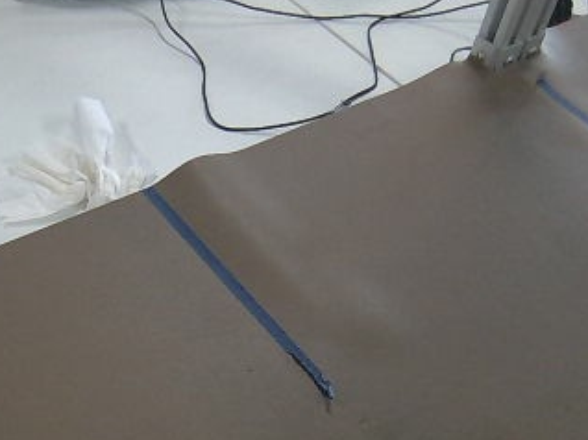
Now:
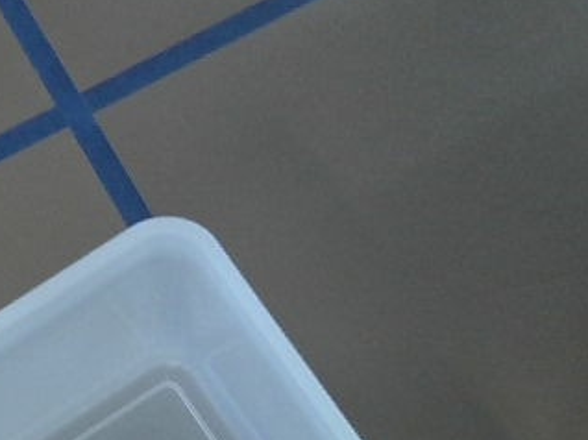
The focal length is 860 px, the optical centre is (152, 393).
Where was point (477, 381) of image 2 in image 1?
out of view
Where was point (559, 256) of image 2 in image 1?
out of view
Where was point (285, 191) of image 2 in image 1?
out of view
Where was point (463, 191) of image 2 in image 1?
out of view
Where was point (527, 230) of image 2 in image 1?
out of view
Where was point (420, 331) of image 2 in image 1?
out of view
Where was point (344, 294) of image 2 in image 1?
out of view
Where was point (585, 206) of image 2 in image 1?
out of view
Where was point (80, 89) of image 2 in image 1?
out of view
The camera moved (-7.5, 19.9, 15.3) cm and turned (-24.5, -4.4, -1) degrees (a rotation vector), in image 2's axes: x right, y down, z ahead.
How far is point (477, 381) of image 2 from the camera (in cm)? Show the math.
In image 1: out of view, so can't triangulate
Depth: about 29.1 cm
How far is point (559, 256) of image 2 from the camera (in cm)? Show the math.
In image 1: out of view, so can't triangulate
Depth: about 29.9 cm
